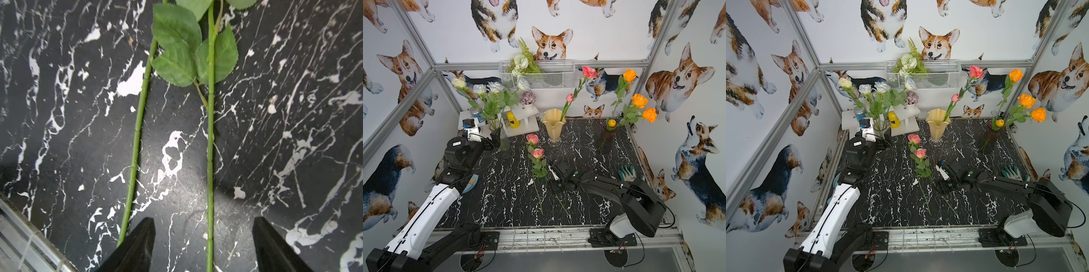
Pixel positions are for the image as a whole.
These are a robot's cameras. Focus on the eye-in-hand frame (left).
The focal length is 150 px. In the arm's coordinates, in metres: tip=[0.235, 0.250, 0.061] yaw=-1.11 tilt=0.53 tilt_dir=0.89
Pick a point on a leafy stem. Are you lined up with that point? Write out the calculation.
Leafy stem: pixel (210, 152)
Where the gripper would land: (217, 196)
Gap right in the image ≈ -0.007 m
Gap up in the image ≈ 0.038 m
Image right, in the arm's axes = (cos(yaw), sin(yaw)) = (cos(-1.11), sin(-1.11)) = (0.445, -0.896)
Image up, in the arm's axes = (-sin(yaw), cos(yaw)) = (0.896, 0.445)
Move = gap right * image right + gap up * image up = -0.007 * (0.445, -0.896) + 0.038 * (0.896, 0.445) = (0.031, 0.023) m
Target = tip + move = (0.235, 0.250) + (0.031, 0.023) = (0.266, 0.273) m
Length of the move = sqrt(0.031^2 + 0.023^2) = 0.039 m
Lined up (within 0.02 m)? 0.039 >= 0.02, so no
